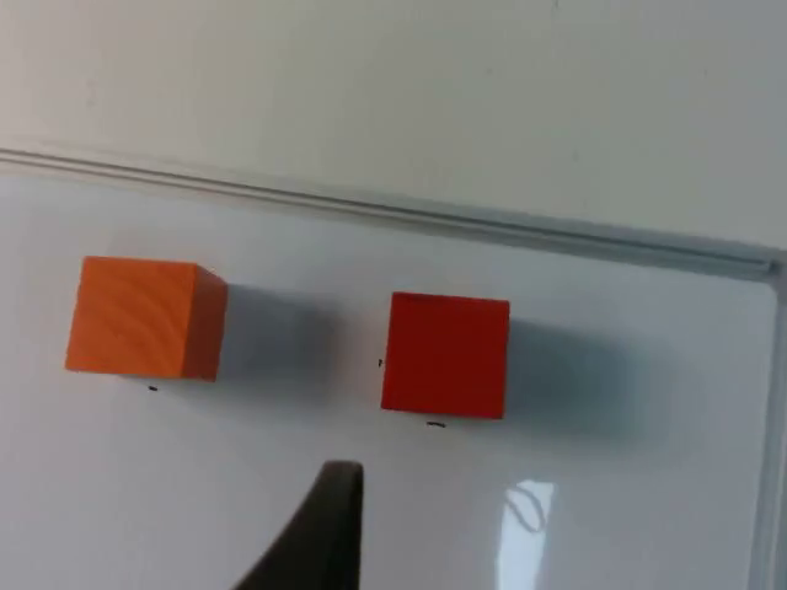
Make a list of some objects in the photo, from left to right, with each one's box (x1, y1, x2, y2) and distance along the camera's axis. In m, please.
- orange wooden cube: [65, 257, 227, 381]; 0.323 m
- red cube: [381, 293, 510, 419]; 0.314 m

